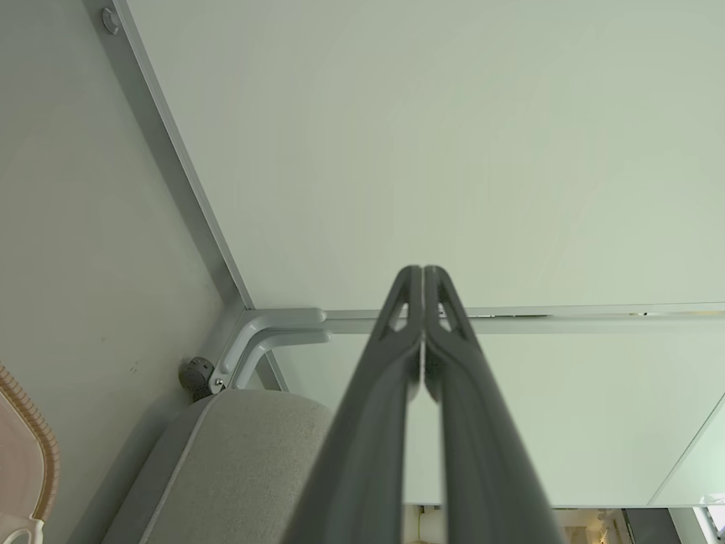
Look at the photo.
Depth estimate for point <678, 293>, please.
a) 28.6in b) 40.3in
a) 28.6in
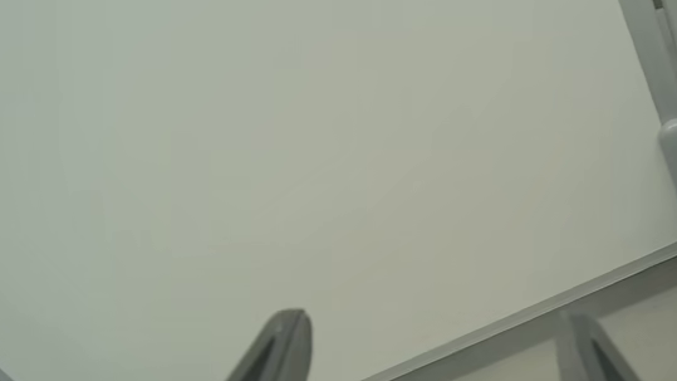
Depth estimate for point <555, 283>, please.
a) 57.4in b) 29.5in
b) 29.5in
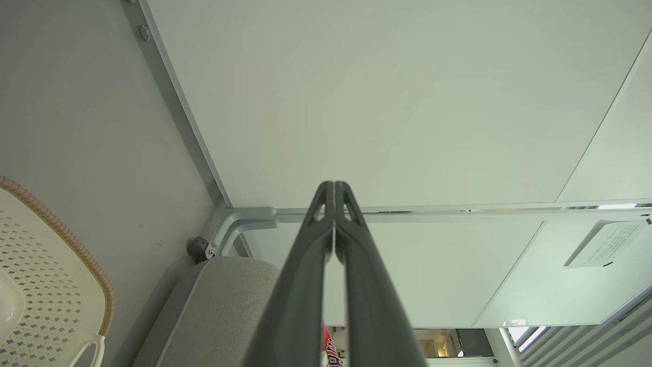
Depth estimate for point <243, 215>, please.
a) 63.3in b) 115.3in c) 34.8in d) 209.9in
c) 34.8in
